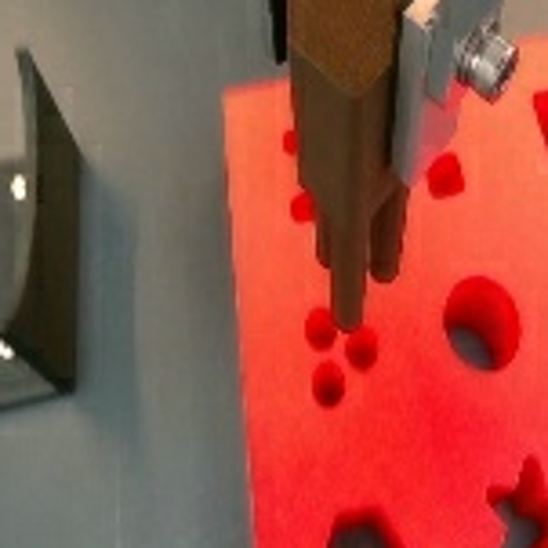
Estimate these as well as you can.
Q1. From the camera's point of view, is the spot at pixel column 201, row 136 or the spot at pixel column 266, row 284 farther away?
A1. The spot at pixel column 201, row 136.

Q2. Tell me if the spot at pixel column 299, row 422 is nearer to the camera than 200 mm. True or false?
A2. False.

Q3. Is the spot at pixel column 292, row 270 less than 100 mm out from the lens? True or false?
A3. False.

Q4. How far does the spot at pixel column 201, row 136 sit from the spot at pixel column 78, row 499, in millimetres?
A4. 172 mm.

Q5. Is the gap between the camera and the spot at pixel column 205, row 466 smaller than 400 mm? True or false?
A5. True.

